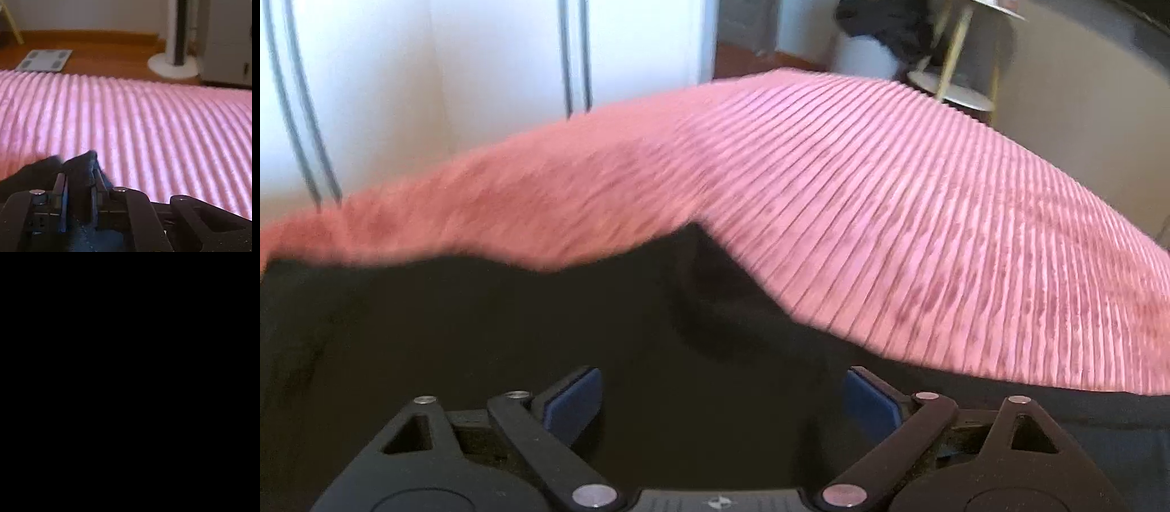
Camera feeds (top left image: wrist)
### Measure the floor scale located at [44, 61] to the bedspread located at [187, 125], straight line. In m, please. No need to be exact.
Looks like 1.44 m.

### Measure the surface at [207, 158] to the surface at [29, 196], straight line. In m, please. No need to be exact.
Looks like 0.20 m.

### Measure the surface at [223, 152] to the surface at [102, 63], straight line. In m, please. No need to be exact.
Looks like 1.36 m.

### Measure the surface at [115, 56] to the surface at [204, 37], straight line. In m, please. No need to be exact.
Looks like 0.58 m.

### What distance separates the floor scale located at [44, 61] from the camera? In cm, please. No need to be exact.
That's 156 cm.

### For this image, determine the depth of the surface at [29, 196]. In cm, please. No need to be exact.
About 9 cm from the camera.

